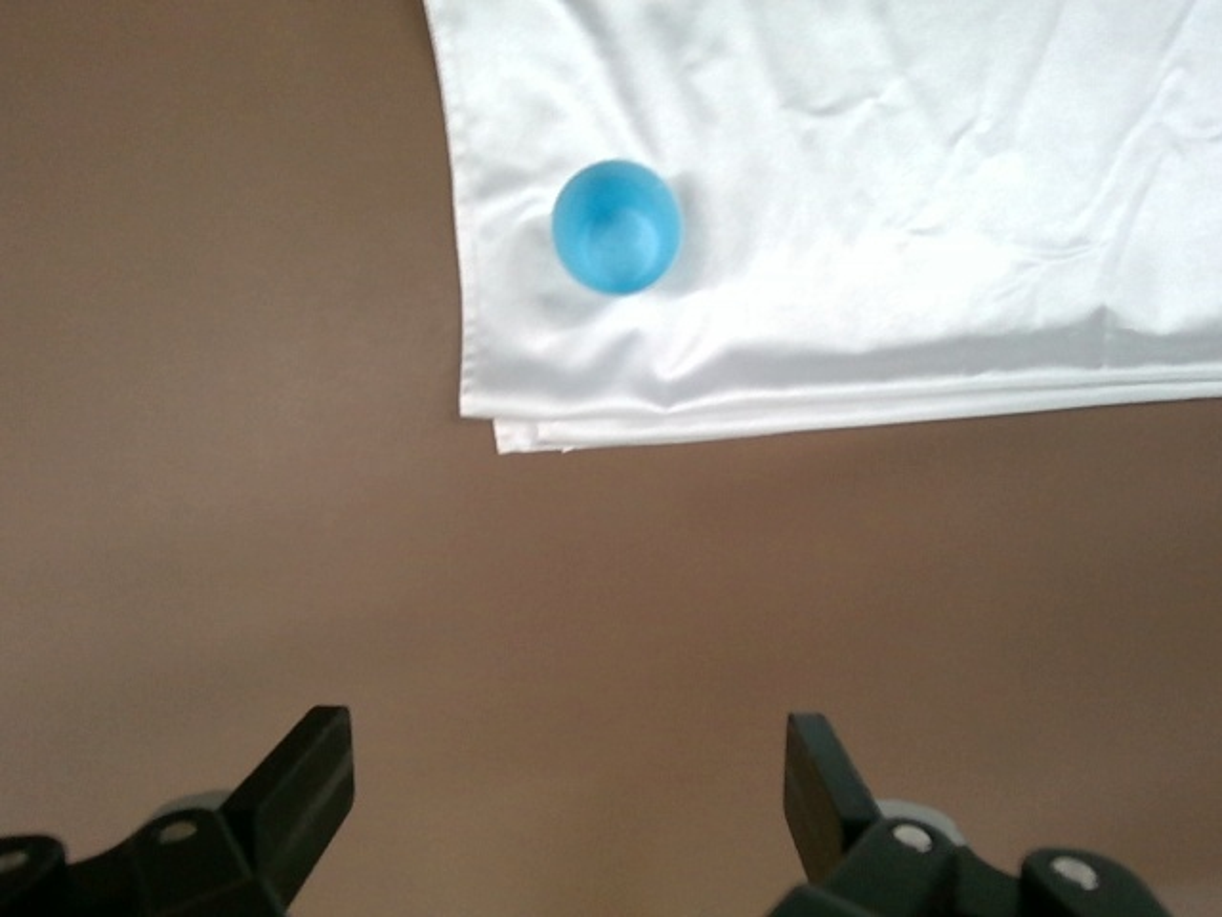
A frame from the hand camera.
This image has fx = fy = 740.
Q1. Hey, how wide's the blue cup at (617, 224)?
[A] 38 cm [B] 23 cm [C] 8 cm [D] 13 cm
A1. C

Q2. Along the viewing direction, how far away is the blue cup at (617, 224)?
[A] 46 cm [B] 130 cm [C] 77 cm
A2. A

